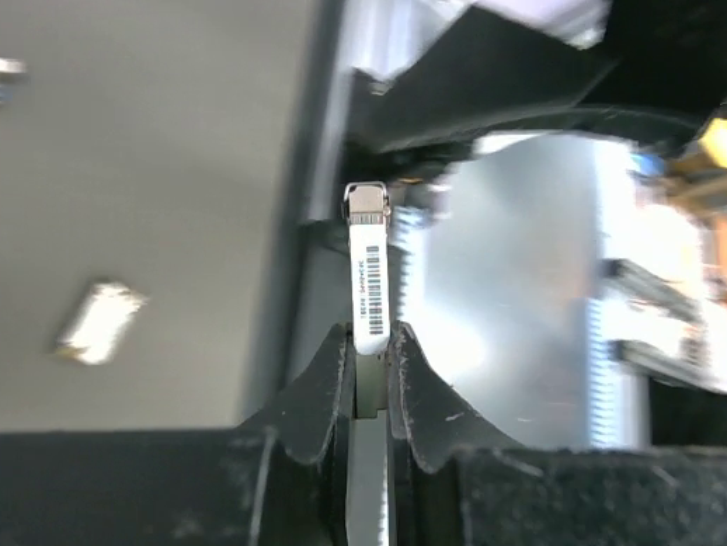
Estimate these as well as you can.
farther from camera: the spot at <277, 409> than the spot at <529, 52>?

No

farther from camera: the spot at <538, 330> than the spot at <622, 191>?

No

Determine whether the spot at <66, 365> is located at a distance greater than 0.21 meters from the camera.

Yes

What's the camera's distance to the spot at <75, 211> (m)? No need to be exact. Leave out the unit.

0.37

